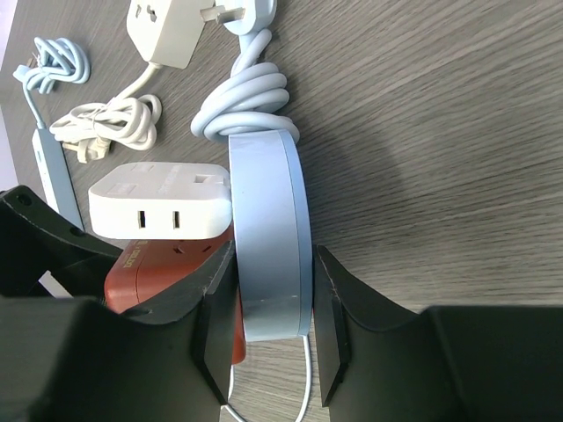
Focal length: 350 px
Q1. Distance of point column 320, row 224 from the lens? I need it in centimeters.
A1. approximately 20.3 centimeters

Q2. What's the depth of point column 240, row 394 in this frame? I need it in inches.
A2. approximately 11.2 inches

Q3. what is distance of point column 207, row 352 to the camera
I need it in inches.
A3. approximately 3.0 inches

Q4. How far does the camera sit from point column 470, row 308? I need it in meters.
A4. approximately 0.034 meters

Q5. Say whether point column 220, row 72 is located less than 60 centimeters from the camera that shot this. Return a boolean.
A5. true

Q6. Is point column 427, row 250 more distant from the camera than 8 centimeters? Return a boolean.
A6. true

